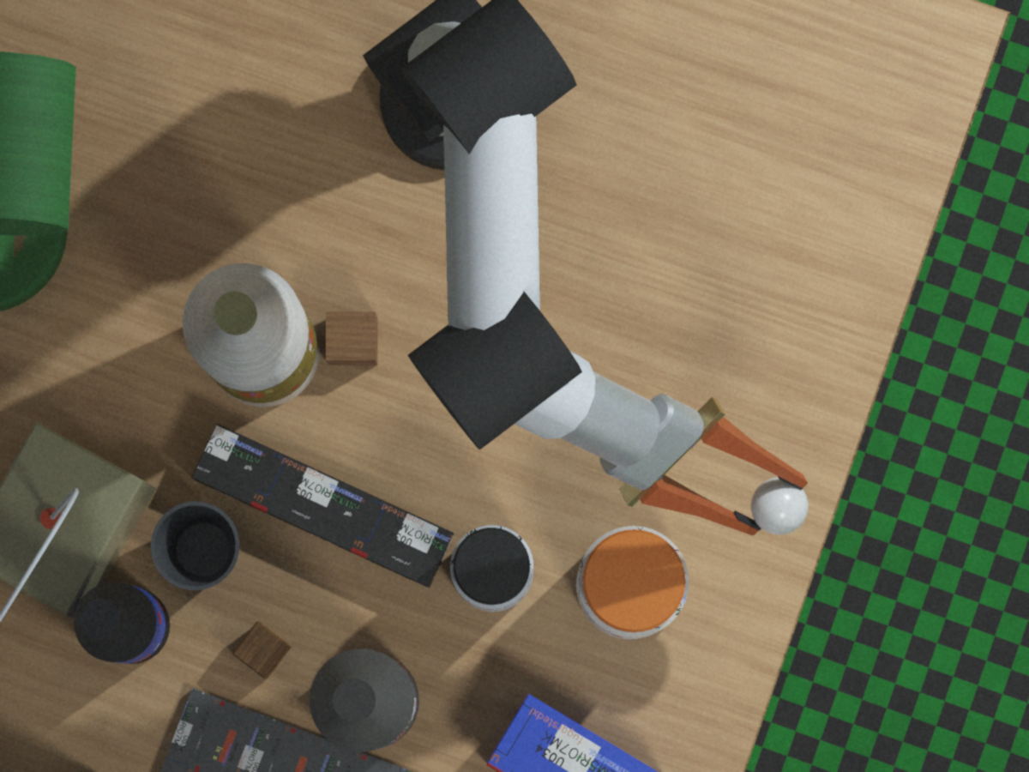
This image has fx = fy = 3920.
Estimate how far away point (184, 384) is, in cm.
309.6
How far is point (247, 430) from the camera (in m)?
3.093
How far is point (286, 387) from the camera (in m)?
2.993
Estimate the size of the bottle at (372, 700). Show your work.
Actual size ≈ 8.5 cm
Edge pixels: (309, 700), (418, 700)
Apparent size = 418 - 309 = 109 px
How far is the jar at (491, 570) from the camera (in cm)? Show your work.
Actual size ≈ 6.7 cm
Edge pixels: (491, 525), (491, 611)
Apparent size = 611 - 525 = 86 px
Distance from the camera = focal length * actual size / apparent size = 3920 * 6.7 / 86 = 305.4 cm
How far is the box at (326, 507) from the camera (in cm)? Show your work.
Actual size ≈ 20.4 cm
Edge pixels: (204, 451), (441, 560)
Apparent size = sqrt((441 - 204)^2 + (560 - 451)^2) = 261 px
Distance from the camera = focal length * actual size / apparent size = 3920 * 20.4 / 261 = 306.4 cm
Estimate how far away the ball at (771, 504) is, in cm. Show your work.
Actual size ≈ 4.2 cm
Edge pixels: (753, 495), (803, 520)
Apparent size = sqrt((803 - 753)^2 + (520 - 495)^2) = 56 px
Distance from the camera = focal length * actual size / apparent size = 3920 * 4.2 / 56 = 294.0 cm
